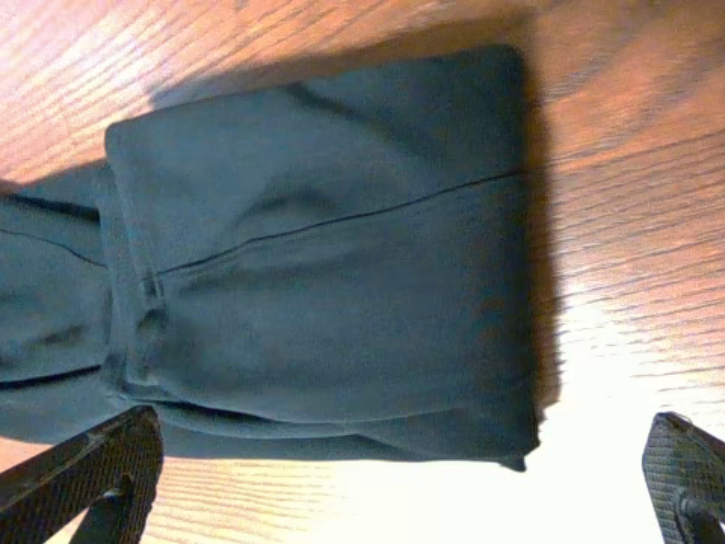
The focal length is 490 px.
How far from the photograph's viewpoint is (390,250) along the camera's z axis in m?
0.162

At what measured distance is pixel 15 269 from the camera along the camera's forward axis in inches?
12.54

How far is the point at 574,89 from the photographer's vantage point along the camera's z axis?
143 millimetres

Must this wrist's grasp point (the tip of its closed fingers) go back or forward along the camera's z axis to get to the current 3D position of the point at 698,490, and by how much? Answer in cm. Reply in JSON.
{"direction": "back", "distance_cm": 2.0}

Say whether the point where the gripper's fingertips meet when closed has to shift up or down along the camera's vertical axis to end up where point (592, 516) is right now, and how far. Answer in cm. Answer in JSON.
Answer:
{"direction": "down", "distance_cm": 5.5}

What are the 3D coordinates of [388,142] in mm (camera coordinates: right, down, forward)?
(9, -41, 157)

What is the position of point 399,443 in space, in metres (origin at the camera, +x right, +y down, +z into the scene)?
(0.013, 0.059, 0.168)

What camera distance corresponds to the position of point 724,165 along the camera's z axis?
12.7cm

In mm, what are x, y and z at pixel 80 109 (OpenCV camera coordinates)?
(-149, -87, 272)

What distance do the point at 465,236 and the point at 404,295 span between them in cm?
2.8

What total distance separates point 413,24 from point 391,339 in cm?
10.7

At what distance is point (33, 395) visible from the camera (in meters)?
0.330

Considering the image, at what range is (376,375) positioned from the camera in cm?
16.4

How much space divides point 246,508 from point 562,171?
24.8 cm

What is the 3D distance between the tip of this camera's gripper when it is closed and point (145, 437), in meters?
0.048

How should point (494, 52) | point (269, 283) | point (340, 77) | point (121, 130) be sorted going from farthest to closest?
point (121, 130)
point (269, 283)
point (340, 77)
point (494, 52)

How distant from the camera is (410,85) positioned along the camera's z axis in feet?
0.501

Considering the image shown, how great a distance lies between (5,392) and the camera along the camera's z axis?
34.9 cm

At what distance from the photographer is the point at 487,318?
0.488 feet

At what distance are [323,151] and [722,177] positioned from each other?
0.123m

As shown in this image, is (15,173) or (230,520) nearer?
(230,520)

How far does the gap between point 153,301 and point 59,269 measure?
3.89 inches

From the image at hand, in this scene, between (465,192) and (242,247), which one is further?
(242,247)

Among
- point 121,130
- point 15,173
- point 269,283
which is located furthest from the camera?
point 15,173

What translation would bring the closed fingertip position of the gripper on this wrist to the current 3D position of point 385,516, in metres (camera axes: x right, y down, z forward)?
(0.003, 0.079, 0.132)

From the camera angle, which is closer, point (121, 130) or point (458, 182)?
point (458, 182)

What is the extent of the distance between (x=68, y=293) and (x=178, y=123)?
0.152 meters
